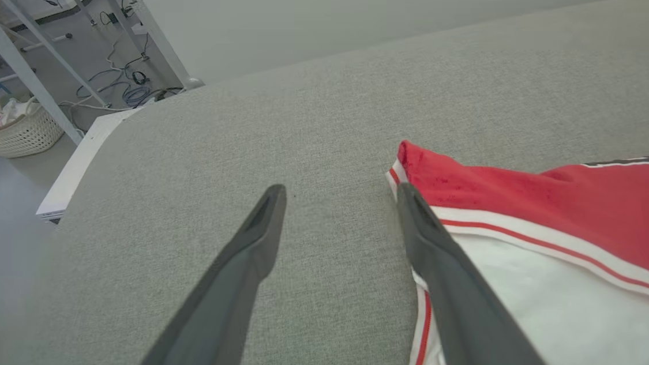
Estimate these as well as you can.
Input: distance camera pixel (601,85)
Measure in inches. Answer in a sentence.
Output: The distance between the lens and pixel (601,85) is 10.3 in.
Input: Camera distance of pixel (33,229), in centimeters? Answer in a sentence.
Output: Seen from the camera, pixel (33,229) lies at a depth of 86.7 cm.
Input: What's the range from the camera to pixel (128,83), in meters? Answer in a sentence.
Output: The camera is separated from pixel (128,83) by 1.288 m.
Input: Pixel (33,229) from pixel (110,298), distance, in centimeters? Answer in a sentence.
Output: distance from pixel (33,229) to pixel (110,298) is roughly 97.2 cm
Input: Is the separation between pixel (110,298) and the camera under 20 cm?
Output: No.
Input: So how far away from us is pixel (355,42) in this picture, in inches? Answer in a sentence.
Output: Measured from the camera, pixel (355,42) is 24.4 in away.
